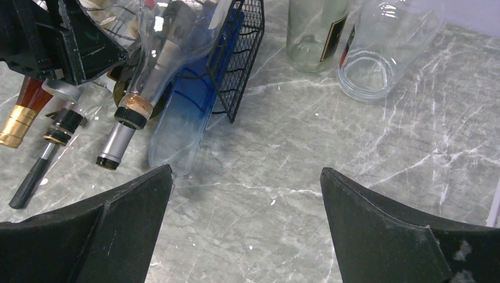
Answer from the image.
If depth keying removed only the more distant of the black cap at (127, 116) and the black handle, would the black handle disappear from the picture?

Yes

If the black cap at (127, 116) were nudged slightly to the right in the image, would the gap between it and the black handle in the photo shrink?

No

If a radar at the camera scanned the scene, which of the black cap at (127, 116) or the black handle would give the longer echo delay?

The black handle

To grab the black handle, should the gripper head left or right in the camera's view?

Left

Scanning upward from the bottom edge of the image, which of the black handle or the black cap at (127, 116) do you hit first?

The black handle

